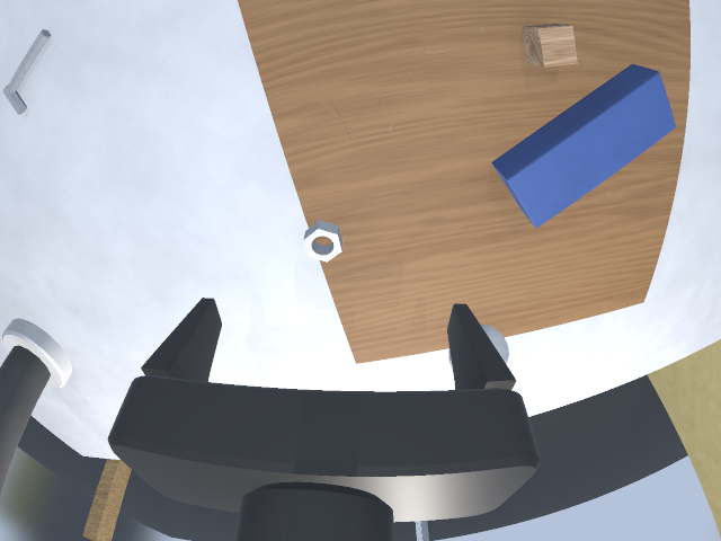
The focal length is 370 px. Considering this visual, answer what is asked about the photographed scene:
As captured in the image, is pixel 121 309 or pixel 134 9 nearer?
pixel 134 9

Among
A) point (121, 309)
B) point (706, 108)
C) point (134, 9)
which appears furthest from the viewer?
point (121, 309)

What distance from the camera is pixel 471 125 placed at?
6.67 inches

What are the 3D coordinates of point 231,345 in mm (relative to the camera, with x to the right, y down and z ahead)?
(-99, 58, 265)

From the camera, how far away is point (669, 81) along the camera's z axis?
0.466 ft

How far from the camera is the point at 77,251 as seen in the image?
210 millimetres

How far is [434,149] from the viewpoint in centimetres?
17.8

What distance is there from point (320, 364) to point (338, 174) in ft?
0.51

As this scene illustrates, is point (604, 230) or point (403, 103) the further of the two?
point (604, 230)

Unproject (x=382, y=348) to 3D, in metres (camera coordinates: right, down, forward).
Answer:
(0.016, 0.058, 0.267)

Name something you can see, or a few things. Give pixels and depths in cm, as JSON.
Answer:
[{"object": "block", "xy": [550, 44], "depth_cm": 12.6}, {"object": "nut", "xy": [321, 249], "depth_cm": 20.8}, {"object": "hex key", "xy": [23, 71], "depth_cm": 12.6}]

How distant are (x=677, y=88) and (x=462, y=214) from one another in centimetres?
16.8

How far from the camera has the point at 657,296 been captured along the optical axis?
0.807ft

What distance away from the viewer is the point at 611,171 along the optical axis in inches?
6.15

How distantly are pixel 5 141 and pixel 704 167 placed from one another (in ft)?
1.62

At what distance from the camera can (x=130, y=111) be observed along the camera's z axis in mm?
157

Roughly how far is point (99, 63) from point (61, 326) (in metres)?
0.24

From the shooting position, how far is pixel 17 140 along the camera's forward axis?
15.5cm
